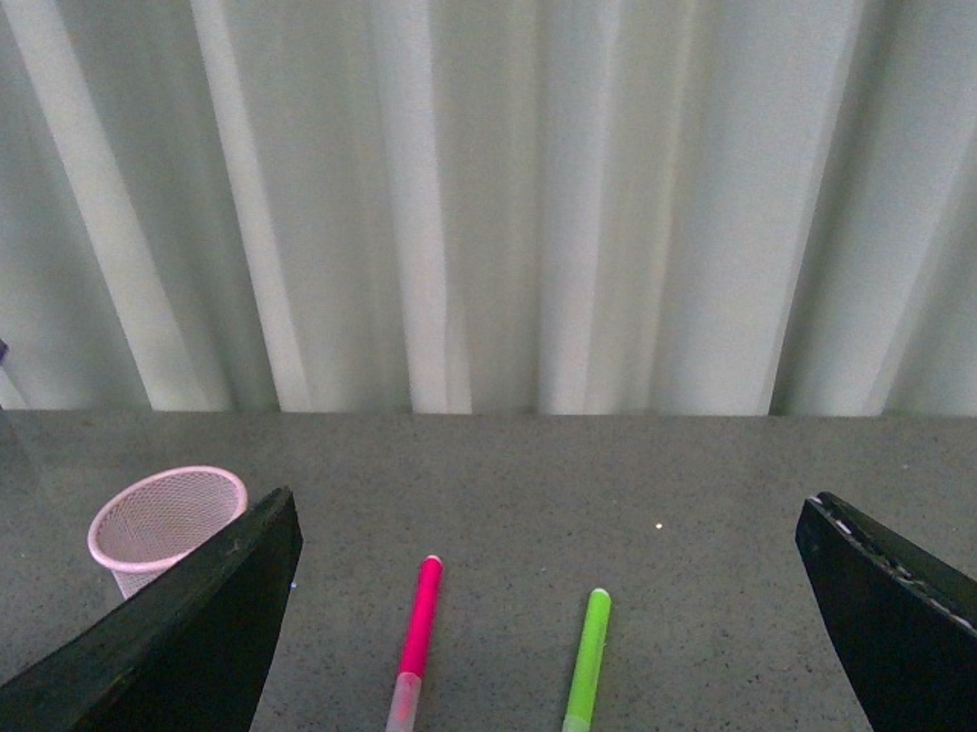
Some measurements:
what correction lines the end effector up with the pink cup? horizontal and vertical
Roughly is fine.
For the TCP to aim directly at the pink cup, the required in-plane correction is 9 in left and 9 in down.

fingertips to the pink cup, forward component along the approach axis only? Roughly is fine.
The approach depth from the fingertips to the pink cup is about 9 in.

How far in the gripper's pointing direction does the pink pen lie beyond the fingertips? Roughly is fine.
The pink pen lies ahead of the gripper tips, along the gripper axis, by 8 in.

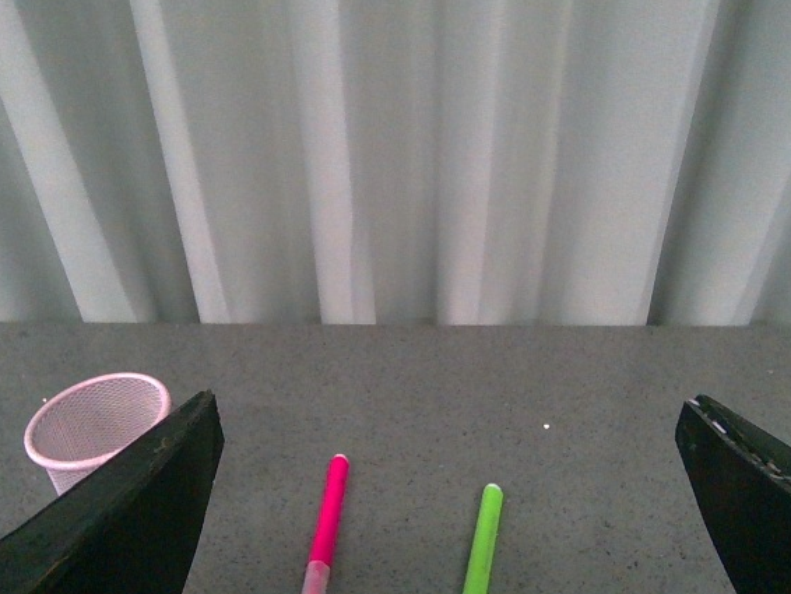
what correction lines the end effector up with the pink pen at (326,517)? horizontal and vertical
Roughly is fine.
For the TCP to aim directly at the pink pen at (326,517), the required in-plane correction is 2 in left and 11 in down.

fingertips to the pink pen at (326,517), forward component along the approach axis only? Roughly is fine.
The approach depth from the fingertips to the pink pen at (326,517) is about 7 in.

How far in the gripper's pointing direction does the green pen at (481,547) lie beyond the fingertips? Roughly is fine.
The green pen at (481,547) lies ahead of the gripper tips, along the gripper axis, by 7 in.

